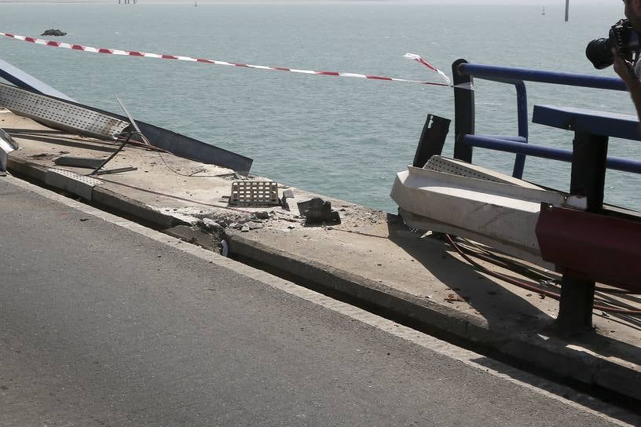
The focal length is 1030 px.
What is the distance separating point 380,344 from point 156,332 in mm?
1169

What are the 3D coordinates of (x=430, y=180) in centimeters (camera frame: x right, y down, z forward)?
(70, -21, 666)

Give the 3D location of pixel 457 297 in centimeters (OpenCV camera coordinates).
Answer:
(76, 47, 590)

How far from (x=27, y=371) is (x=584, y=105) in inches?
1567

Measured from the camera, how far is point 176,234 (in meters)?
7.51

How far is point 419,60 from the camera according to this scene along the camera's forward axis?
8607 millimetres

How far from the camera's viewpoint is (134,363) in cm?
498

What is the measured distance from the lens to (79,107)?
445 inches

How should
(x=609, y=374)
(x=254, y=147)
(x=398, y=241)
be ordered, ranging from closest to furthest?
(x=609, y=374) < (x=398, y=241) < (x=254, y=147)

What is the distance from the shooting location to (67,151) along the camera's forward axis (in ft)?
34.4

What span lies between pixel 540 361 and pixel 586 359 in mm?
253

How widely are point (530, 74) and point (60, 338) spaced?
3008mm

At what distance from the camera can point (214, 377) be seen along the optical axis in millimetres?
4840

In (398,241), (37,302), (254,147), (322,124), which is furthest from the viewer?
(322,124)

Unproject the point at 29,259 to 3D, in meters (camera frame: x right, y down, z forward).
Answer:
(-1.92, 0.31, 6.72)

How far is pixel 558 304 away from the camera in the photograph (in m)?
5.89

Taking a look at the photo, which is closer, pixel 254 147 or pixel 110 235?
pixel 110 235

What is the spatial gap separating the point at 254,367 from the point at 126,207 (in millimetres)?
3544

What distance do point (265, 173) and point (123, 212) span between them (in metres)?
15.5

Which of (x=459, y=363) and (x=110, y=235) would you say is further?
(x=110, y=235)

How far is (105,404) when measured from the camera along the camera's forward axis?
176 inches

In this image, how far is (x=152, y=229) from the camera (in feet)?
25.4

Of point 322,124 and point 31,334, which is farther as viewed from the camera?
point 322,124
